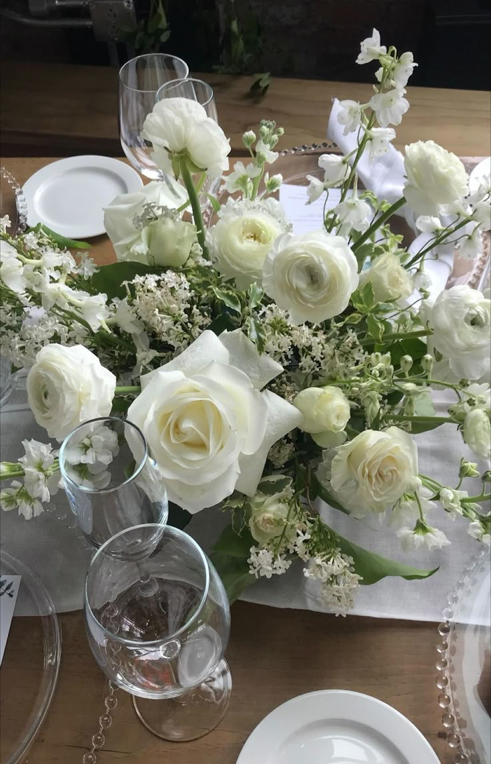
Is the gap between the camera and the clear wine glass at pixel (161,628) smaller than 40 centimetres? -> no
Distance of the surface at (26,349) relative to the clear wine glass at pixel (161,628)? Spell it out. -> twenty-five centimetres
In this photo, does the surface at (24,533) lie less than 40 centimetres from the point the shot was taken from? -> no
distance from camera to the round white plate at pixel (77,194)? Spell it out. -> one hundred twenty-seven centimetres
